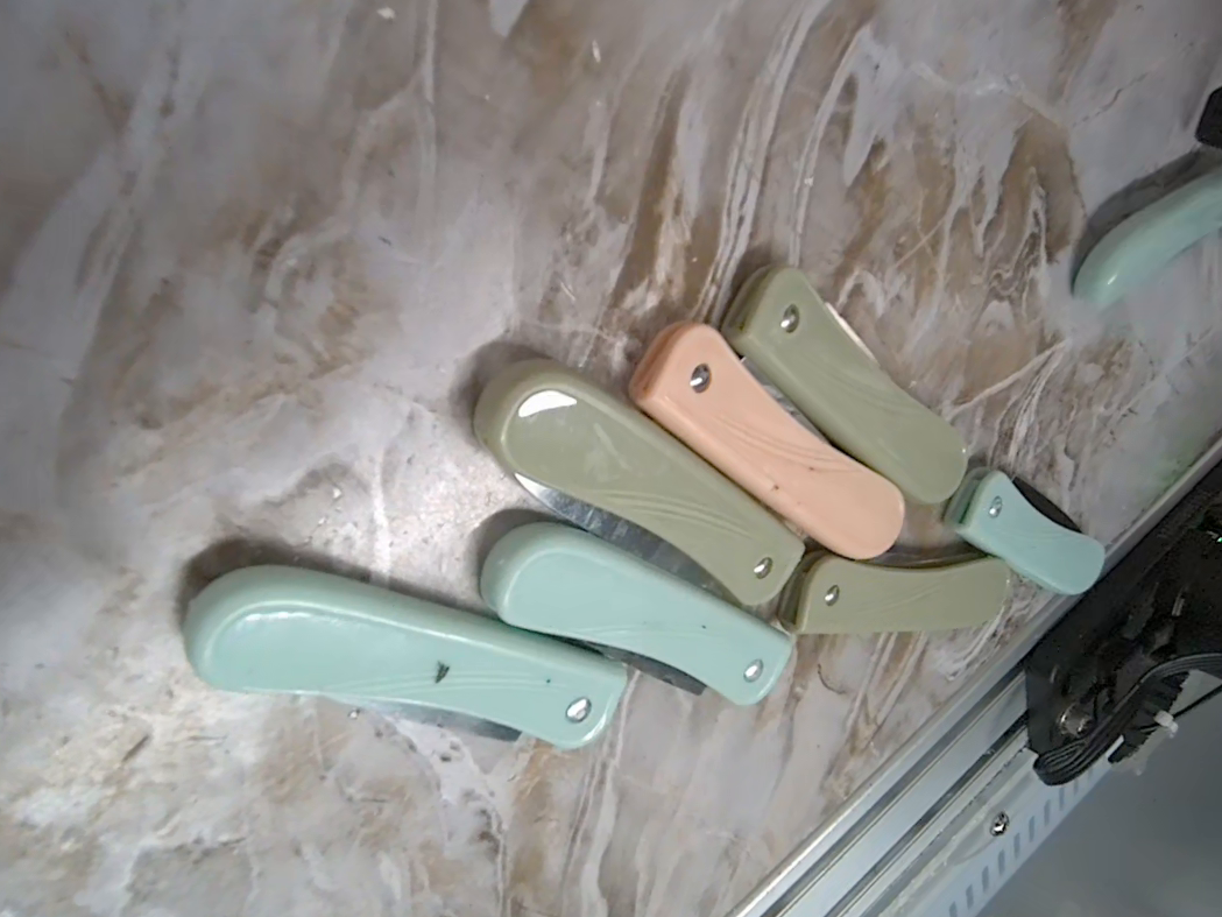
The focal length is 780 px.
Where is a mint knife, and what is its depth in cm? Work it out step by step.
Location: (283, 627)
Endpoints: (396, 704), (414, 597)
Size in the image = √((414 − 396)² + (704 − 597)²) = 109 px
Physical size ≈ 2.0 cm
Distance from the camera = focal length × physical size / size in the image = 780 × 2.0 / 109 = 14.3 cm
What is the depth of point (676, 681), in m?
0.201
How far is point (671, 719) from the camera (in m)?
0.213
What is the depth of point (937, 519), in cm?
24.6
